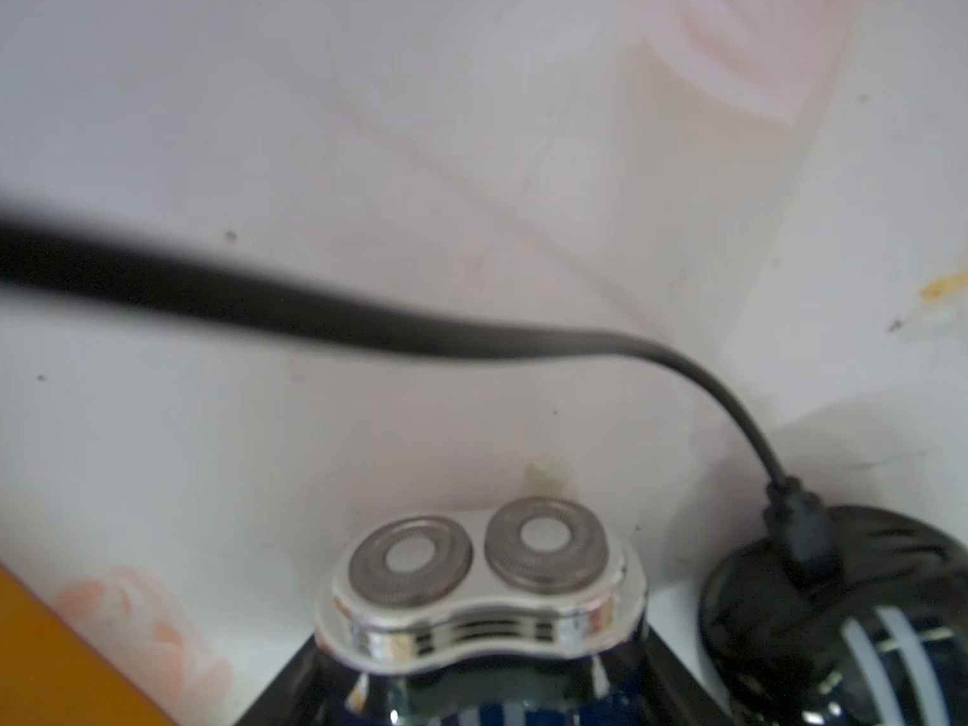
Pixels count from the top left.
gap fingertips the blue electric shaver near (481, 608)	0.04 meters
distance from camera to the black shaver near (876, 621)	0.07 meters
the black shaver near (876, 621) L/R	right
